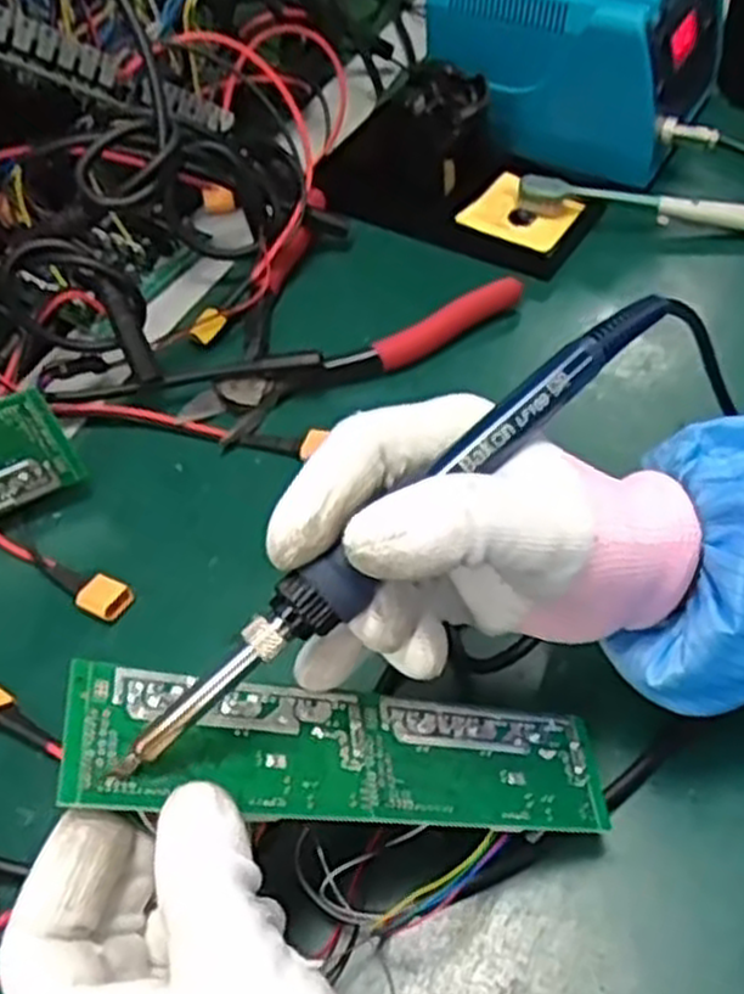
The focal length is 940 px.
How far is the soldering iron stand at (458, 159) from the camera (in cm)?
51.2
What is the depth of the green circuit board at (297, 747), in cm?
29.4
